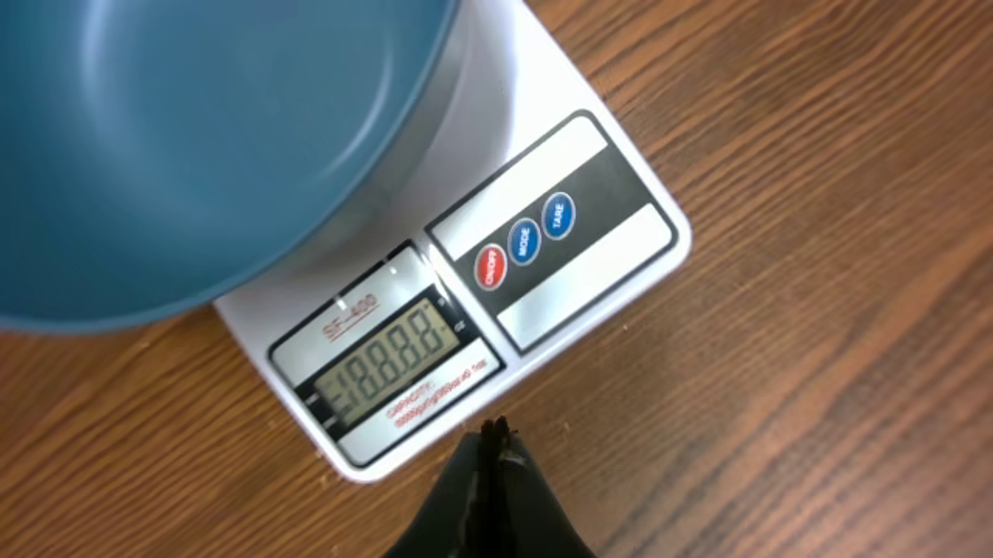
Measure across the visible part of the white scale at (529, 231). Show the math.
Physical span ≈ 15.1 cm
Edges: (261, 372), (605, 108)
Span in pixels = √((605 - 261)² + (372 - 108)²) = 434 px
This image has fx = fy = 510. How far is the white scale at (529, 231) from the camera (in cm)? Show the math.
Distance from the camera = focal length · physical span / span in pixels = 510 · 15.1 / 434 = 17.7 cm
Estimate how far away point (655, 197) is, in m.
0.17
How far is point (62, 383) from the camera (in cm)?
21.3
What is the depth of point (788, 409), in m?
0.18
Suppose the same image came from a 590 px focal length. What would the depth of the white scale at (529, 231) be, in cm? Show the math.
Distance from the camera = focal length · physical span / span in pixels = 590 · 15.1 / 434 = 20.5 cm
